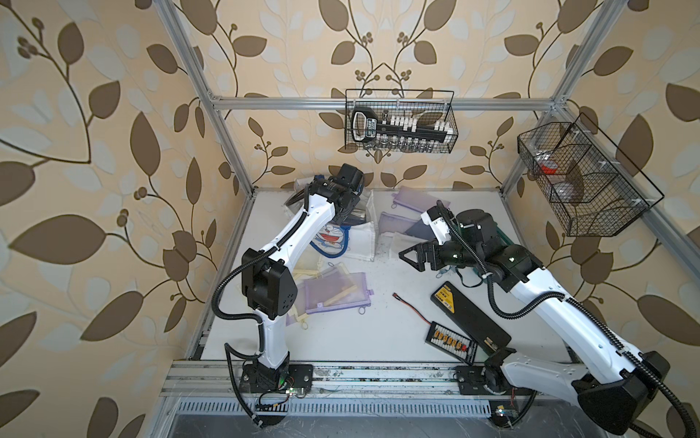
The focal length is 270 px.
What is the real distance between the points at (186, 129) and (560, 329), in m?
1.065
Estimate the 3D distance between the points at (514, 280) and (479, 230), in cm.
10.8
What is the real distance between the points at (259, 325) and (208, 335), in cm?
42.6
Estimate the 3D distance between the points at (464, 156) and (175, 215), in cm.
106.9
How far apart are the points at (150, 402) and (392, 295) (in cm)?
74.3
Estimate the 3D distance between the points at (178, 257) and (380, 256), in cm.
66.1
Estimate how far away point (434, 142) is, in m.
0.880
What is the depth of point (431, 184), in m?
1.267
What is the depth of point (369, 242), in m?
0.923
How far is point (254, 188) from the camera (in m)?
1.271
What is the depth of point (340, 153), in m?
1.112
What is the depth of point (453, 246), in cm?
61.0
